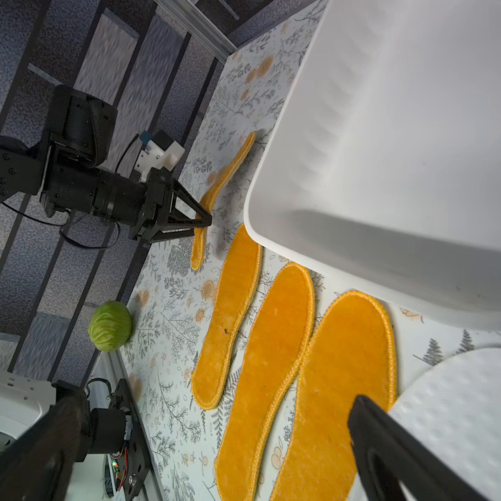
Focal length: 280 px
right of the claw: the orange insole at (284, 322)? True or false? true
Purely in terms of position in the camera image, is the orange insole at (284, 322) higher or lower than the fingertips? In the camera image, the orange insole at (284, 322) appears higher than the fingertips.
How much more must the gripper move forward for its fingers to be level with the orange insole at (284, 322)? Around 16.7 cm to go.
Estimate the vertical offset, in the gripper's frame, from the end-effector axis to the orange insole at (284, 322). Move the gripper 10.1 cm down.
